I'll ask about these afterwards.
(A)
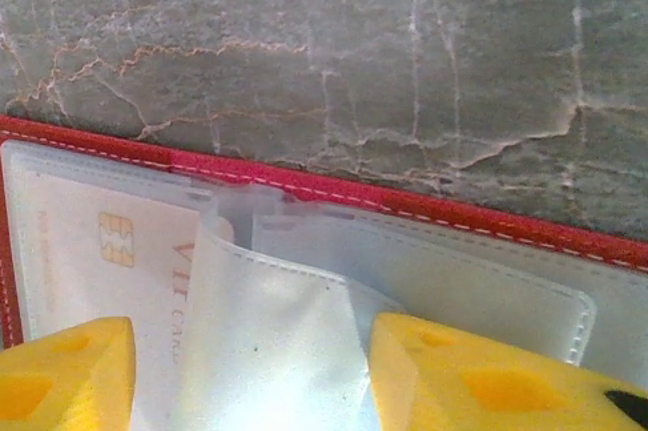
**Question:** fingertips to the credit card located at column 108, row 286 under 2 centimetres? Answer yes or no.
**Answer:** No.

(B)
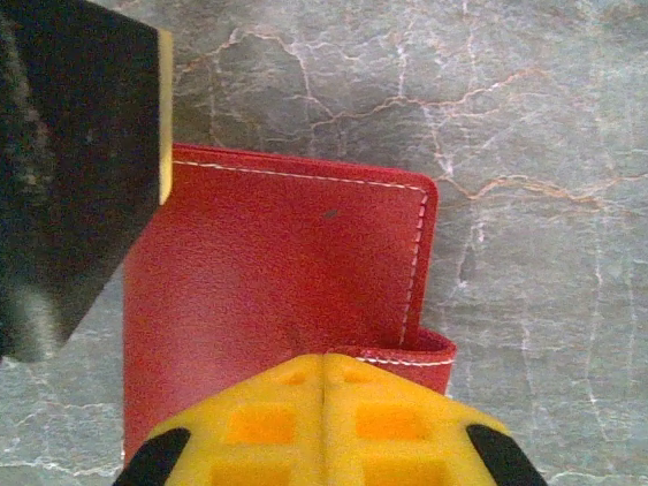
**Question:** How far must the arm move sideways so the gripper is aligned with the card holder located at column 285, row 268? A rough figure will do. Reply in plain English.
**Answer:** The off-center distance of the card holder located at column 285, row 268 from the gripper centerline is 1 centimetre to the left.

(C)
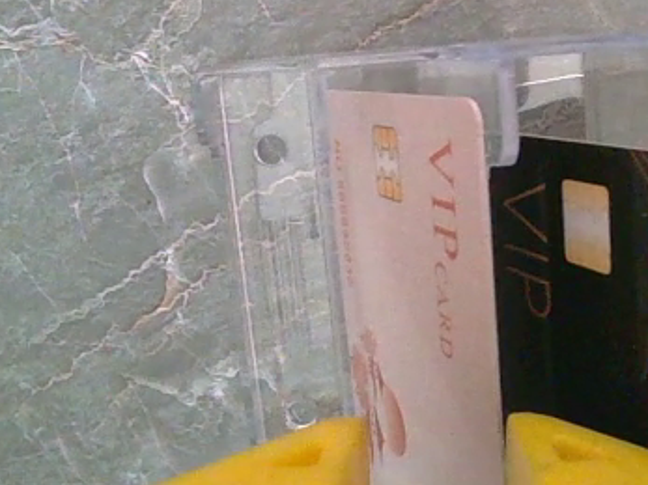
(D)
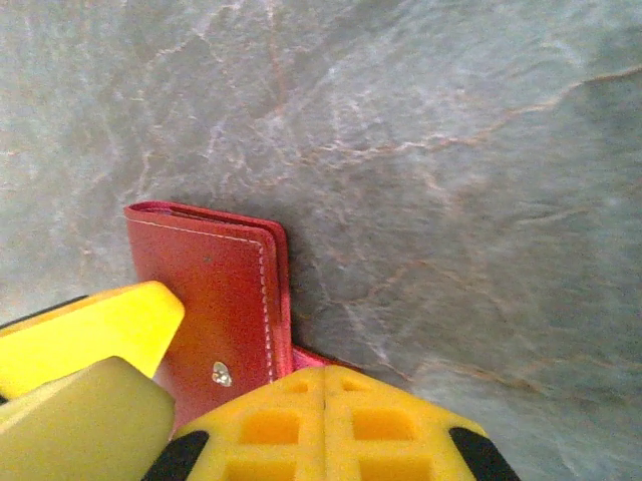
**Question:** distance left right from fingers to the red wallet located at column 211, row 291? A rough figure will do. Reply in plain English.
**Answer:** Measured sideways from the fingers, the position of the red wallet located at column 211, row 291 is 4 centimetres to the left.

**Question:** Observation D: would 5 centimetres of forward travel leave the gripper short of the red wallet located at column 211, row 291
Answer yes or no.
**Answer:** No.

